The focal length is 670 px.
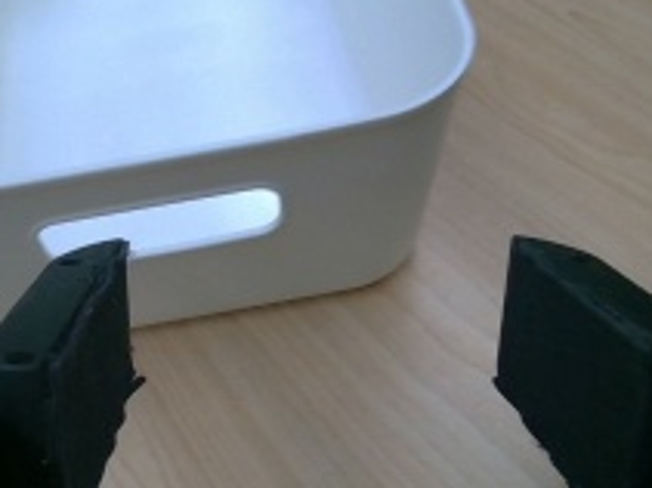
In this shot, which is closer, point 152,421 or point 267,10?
point 152,421

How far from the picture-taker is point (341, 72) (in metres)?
0.33

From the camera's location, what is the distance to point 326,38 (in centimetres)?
35.3

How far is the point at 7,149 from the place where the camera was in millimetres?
311

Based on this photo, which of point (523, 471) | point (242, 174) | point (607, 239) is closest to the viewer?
point (242, 174)

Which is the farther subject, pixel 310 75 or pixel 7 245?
pixel 310 75

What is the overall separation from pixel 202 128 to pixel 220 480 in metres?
0.17

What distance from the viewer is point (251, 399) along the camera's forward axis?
0.777 feet

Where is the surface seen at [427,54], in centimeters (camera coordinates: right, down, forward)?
(3.4, -6.5, 23.4)

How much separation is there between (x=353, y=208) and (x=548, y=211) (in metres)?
0.12

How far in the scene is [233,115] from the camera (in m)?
0.32

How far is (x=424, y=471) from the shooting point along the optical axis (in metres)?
0.22

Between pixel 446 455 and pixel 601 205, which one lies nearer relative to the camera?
pixel 446 455

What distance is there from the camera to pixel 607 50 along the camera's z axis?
0.35 metres

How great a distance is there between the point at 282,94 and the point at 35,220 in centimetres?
17.7

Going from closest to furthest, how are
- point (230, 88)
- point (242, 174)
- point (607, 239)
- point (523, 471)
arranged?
point (242, 174) → point (523, 471) → point (607, 239) → point (230, 88)

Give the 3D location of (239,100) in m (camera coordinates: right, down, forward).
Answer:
(-0.043, -0.071, 0.328)

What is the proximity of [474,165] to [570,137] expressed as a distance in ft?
0.15

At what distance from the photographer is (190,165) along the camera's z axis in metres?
0.17

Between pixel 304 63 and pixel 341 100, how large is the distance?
0.04 metres

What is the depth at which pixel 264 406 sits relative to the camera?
236 mm

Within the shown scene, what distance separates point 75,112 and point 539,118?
223mm

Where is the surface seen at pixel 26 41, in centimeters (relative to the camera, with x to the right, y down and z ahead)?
(-16.9, -11.4, 36.2)
